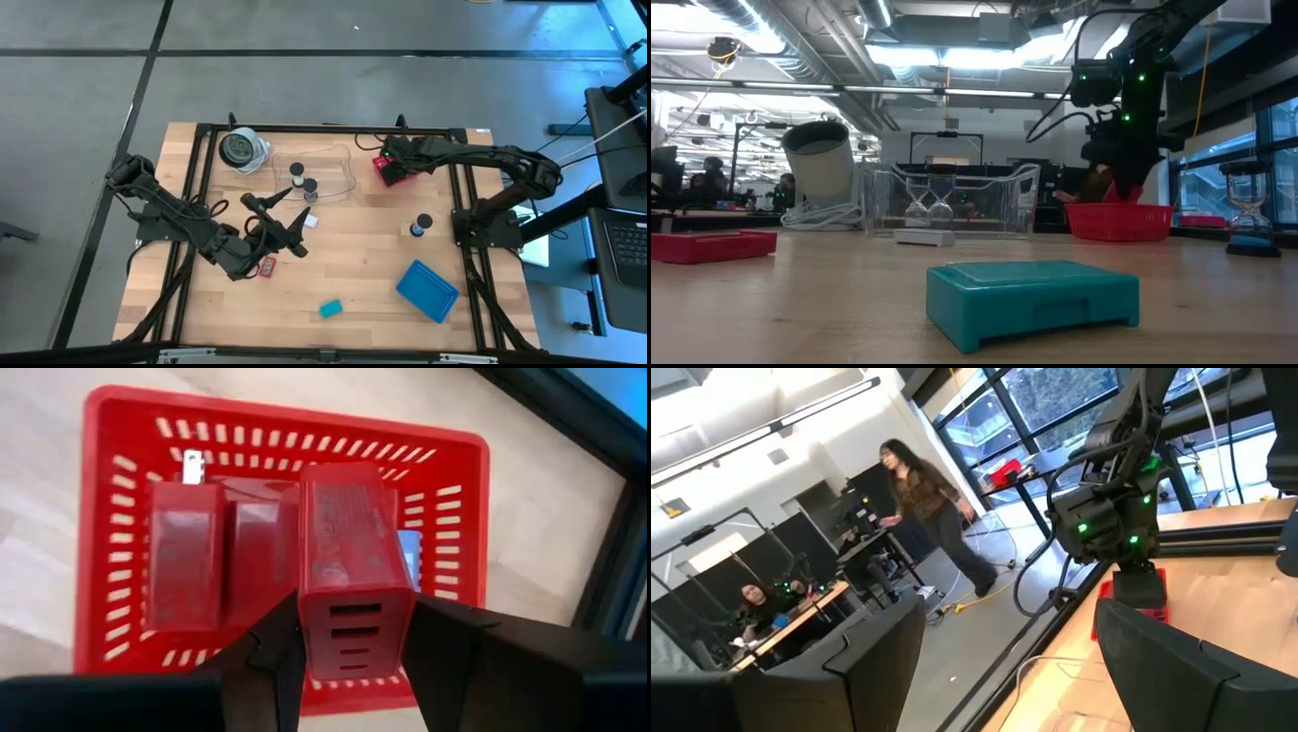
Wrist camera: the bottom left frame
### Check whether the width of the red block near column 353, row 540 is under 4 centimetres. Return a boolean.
true

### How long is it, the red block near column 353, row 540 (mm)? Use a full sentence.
Lengthwise, the red block near column 353, row 540 comes in at around 68 millimetres.

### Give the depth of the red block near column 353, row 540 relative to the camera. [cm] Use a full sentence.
The red block near column 353, row 540 sits 8.3 centimetres from the camera.

